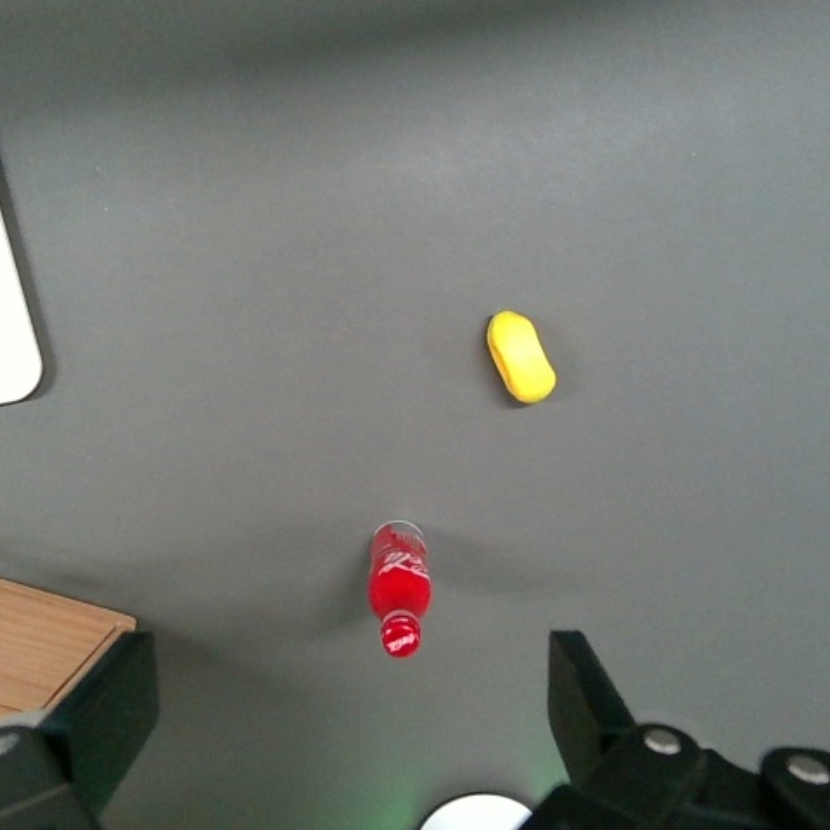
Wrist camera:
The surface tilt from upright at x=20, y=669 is 0°.
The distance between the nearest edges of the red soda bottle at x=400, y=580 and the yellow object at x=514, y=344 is 15.5 centimetres.
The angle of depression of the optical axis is 79°.
